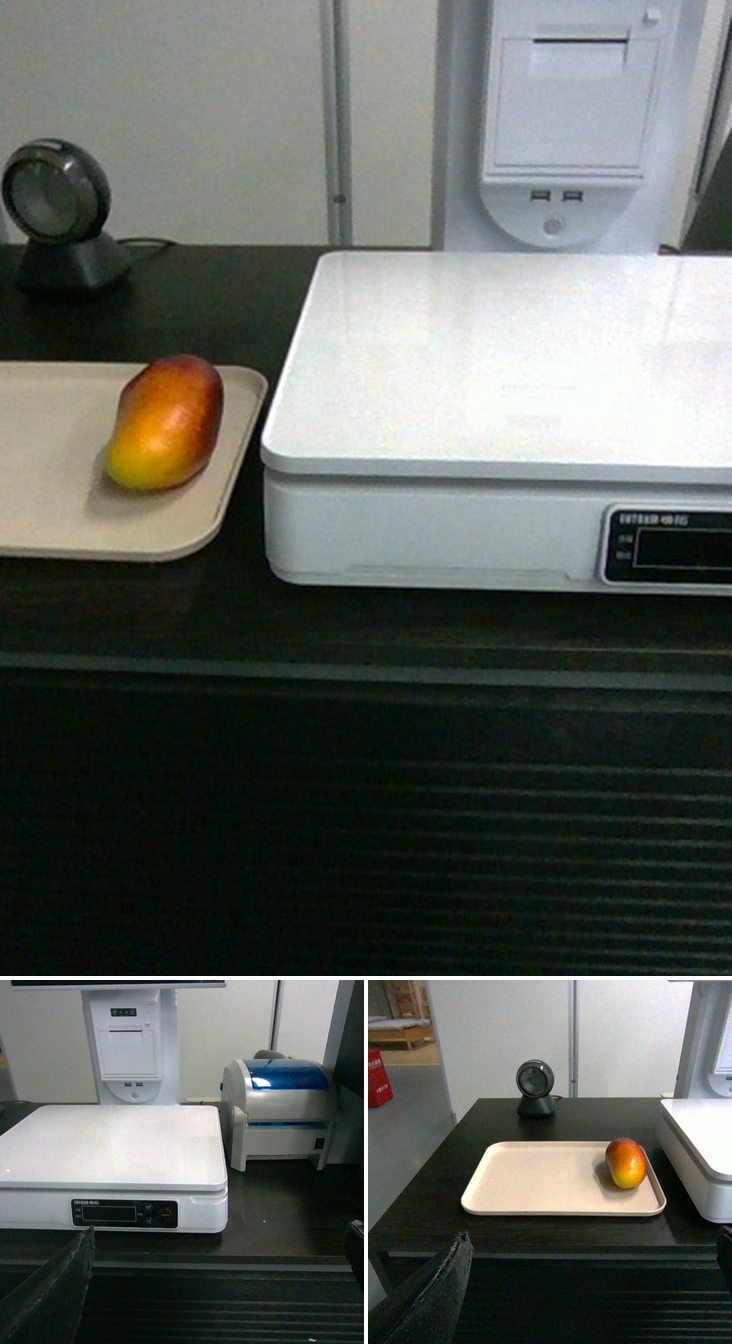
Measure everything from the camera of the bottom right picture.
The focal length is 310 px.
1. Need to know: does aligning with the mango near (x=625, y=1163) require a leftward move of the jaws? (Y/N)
N
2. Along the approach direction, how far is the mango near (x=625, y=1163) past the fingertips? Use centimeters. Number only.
32.6
